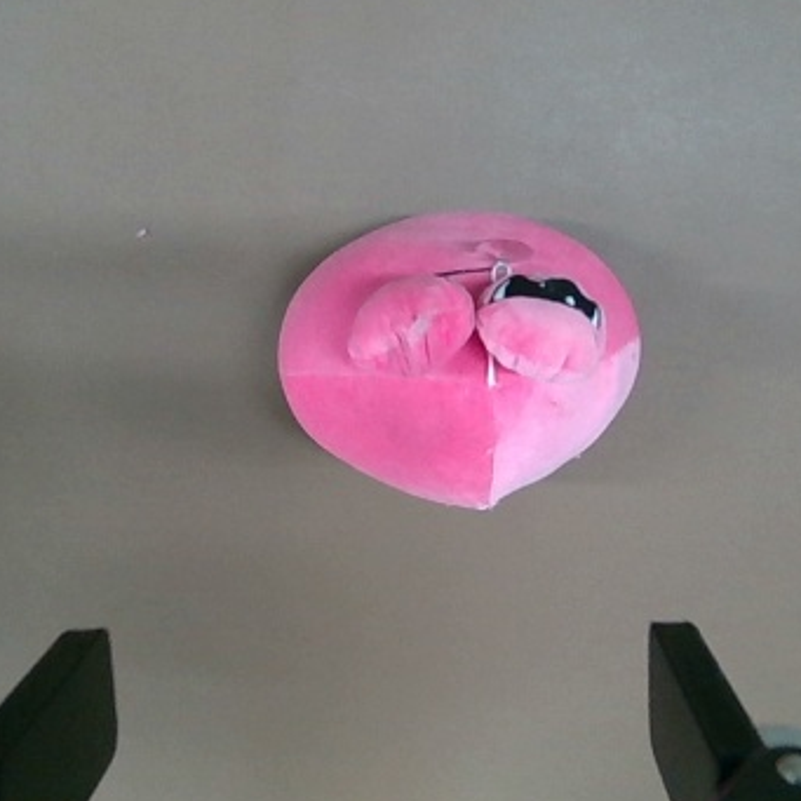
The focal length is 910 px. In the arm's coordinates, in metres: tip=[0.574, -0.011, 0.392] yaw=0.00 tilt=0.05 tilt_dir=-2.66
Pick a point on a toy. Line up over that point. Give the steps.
Toy: pixel (461, 348)
Where the gripper would land: (438, 368)
Gap right in the picture ≈ 0.011 m
Gap up in the picture ≈ 0.010 m
Picture right, in the arm's axes = (cos(yaw), sin(yaw)) = (cos(0.00), sin(0.00)) = (1.000, 0.000)
Picture up, in the arm's axes = (-sin(yaw), cos(yaw)) = (0.000, 1.000)
Move = gap right * picture right + gap up * picture up = 0.011 * (1.000, 0.000) + 0.010 * (0.000, 1.000) = (0.011, 0.010) m
New position = tip + move = (0.574, -0.011) + (0.011, 0.010) = (0.585, -0.001) m
Length of the move = sqrt(0.011^2 + 0.010^2) = 0.015 m
Already lined up (within 0.02 m)? 0.015 < 0.02, so yes
